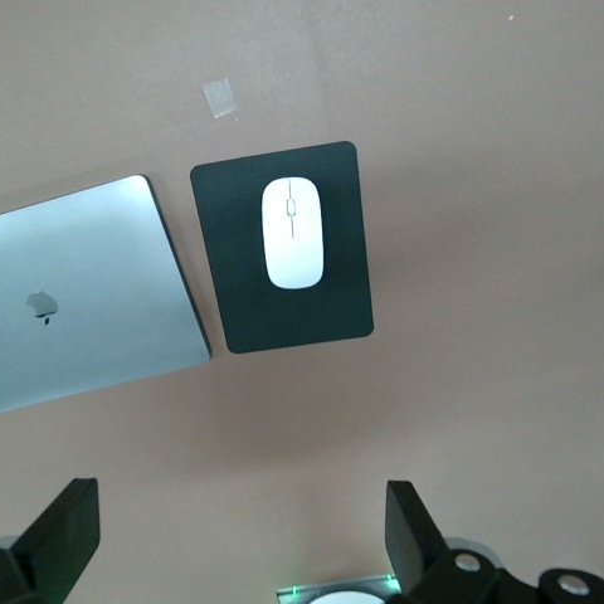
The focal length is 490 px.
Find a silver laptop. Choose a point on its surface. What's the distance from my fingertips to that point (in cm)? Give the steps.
Where the fingertips would meet: pixel (243, 491), depth ≈ 16.4 cm
Silver laptop: pixel (45, 295), depth ≈ 51.7 cm
Forward = object depth − fingertip depth = 51.7 − 16.4 = 35.3 cm
Right of the fingertips ≈ -23.3 cm
Down from the fingertips ≈ -7.5 cm
Distance = √(forward² + right² + down²) = √(35.3² + (-23.3)² + (-7.5)²) = 43.0 cm
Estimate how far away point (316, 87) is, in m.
0.443
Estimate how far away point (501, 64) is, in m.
0.433
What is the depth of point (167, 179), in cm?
47.7
